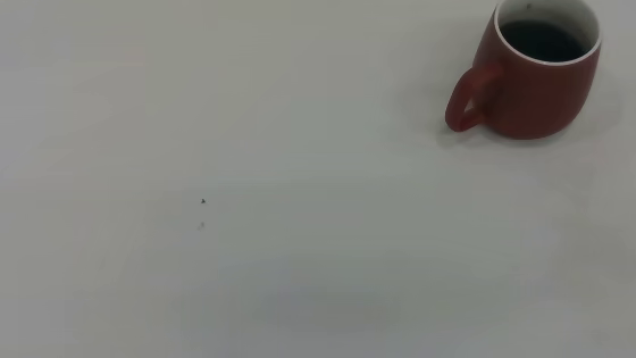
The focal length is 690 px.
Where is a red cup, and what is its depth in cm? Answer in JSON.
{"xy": [532, 86], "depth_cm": 51.7}
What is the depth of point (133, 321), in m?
0.511
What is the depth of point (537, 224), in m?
0.548
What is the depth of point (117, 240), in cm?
54.0
